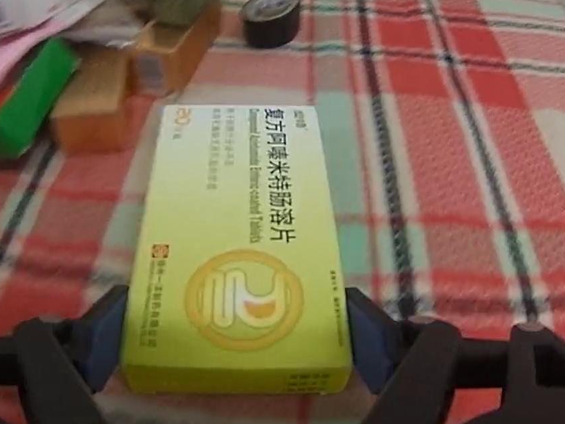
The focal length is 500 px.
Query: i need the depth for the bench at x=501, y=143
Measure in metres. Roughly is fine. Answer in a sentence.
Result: From the viewpoint of this photo, the bench at x=501, y=143 is 0.22 metres away.
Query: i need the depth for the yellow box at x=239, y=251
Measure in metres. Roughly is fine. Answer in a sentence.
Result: From the viewpoint of this photo, the yellow box at x=239, y=251 is 0.14 metres away.
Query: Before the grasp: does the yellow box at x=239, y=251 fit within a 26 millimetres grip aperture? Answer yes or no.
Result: no
